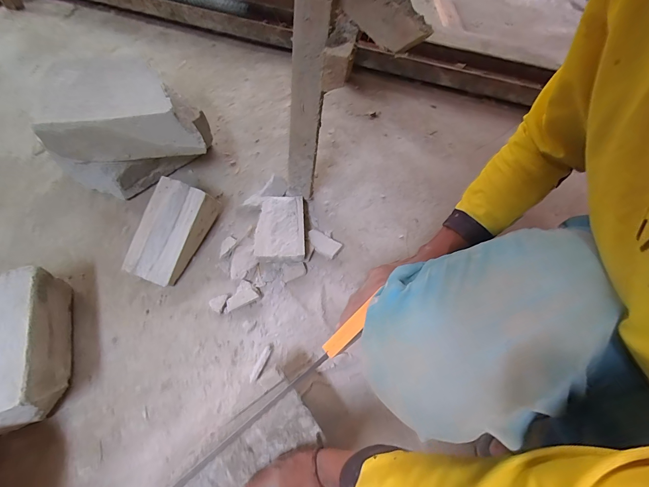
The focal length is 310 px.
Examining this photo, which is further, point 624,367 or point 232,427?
point 232,427

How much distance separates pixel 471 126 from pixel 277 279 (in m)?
0.731

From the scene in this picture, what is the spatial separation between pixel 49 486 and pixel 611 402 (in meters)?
0.725

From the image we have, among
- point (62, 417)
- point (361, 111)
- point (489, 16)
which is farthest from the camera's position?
point (489, 16)

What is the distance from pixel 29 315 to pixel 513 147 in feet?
2.458

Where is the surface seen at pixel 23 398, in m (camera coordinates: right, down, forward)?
(-0.414, 0.213, 0.426)

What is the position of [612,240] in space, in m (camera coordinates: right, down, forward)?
(0.240, -0.003, 0.259)

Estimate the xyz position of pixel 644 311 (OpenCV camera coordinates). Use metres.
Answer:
(0.236, 0.051, 0.229)

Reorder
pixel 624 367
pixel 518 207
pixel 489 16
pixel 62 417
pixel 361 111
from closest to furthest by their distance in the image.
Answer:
pixel 624 367, pixel 518 207, pixel 62 417, pixel 361 111, pixel 489 16

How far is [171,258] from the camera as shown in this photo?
0.589 m

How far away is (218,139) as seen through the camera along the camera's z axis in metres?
0.821

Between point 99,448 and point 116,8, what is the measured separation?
4.271 feet

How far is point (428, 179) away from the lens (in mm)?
814

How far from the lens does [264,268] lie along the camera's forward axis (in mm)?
636

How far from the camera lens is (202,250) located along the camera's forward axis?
650mm

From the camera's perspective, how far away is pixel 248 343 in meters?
0.575

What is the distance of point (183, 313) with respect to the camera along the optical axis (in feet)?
1.955

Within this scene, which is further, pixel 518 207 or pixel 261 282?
pixel 261 282

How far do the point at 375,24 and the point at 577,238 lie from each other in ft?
1.290

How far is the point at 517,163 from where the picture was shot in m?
0.413

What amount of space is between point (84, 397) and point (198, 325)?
197 mm

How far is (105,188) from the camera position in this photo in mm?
680

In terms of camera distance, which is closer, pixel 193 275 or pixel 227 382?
pixel 227 382
